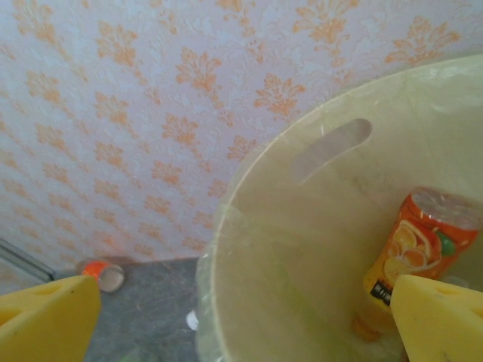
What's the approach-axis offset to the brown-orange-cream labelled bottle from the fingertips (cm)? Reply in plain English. Measured along the approach axis, the fingertips are short of the brown-orange-cream labelled bottle by 14.4 centimetres.
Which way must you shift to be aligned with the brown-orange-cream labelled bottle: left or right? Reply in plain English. With respect to the fingers, the brown-orange-cream labelled bottle is located on the right.
